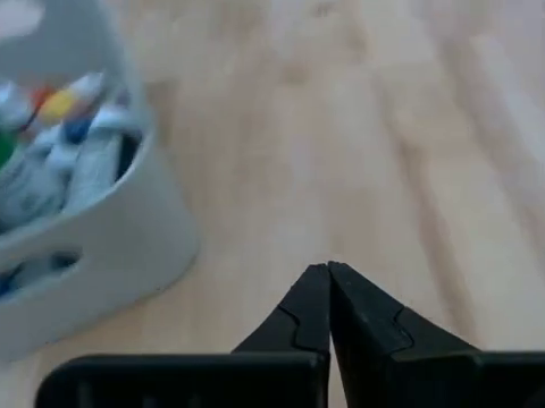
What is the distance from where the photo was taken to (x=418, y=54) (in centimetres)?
26.3

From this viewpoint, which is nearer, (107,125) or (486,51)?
(107,125)

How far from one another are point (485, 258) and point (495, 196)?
0.039m

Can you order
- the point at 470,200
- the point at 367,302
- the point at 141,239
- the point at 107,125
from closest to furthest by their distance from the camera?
the point at 367,302, the point at 141,239, the point at 470,200, the point at 107,125

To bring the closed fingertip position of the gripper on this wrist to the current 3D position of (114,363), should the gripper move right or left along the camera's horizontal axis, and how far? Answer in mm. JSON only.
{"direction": "left", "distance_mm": 31}

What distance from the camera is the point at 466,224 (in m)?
0.183

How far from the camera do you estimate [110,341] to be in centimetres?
17.7

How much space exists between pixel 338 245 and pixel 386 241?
24 mm

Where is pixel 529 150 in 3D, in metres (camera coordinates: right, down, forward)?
(0.147, -0.031, 0.202)

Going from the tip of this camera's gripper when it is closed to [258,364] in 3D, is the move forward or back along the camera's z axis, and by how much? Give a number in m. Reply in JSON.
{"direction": "back", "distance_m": 0.073}

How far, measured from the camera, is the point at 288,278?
0.181 m

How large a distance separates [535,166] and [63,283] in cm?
24.5

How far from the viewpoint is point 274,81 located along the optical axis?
0.269 meters

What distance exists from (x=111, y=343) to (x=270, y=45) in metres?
0.238

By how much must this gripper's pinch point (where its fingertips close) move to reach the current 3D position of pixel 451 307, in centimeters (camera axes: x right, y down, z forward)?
(6.5, 2.7, 5.2)

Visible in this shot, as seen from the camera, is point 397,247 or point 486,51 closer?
point 397,247

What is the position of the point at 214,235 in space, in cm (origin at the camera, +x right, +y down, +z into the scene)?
(-3.2, 1.7, 20.2)

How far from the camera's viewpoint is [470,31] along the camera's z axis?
10.64 inches

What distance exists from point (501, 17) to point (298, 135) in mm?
194

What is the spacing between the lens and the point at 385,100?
9.48 inches

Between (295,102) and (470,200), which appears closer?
(470,200)

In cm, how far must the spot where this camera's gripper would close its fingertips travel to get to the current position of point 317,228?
8.6

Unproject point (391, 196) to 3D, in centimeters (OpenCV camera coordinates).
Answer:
(6.5, -0.4, 19.8)

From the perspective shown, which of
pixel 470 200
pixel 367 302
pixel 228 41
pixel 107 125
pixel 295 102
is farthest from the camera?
pixel 228 41

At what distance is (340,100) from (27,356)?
8.95 inches

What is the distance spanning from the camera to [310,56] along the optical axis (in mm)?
279

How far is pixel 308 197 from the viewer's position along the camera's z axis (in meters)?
0.206
